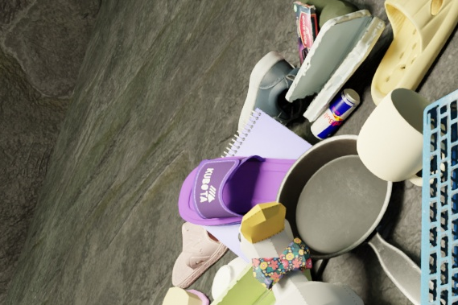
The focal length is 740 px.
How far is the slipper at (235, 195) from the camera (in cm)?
112.6
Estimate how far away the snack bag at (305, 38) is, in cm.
126.1
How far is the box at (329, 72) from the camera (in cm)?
114.4
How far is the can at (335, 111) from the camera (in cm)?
117.0
